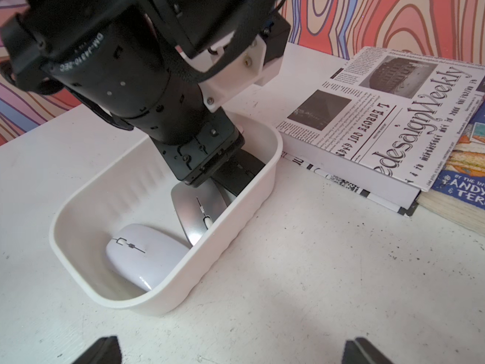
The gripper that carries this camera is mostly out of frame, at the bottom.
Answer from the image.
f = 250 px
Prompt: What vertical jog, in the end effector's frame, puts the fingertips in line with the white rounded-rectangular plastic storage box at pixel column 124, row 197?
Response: down by 45 millimetres

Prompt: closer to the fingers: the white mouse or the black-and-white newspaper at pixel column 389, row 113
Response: the white mouse

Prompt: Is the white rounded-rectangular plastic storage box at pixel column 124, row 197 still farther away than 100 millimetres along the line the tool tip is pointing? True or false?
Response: true

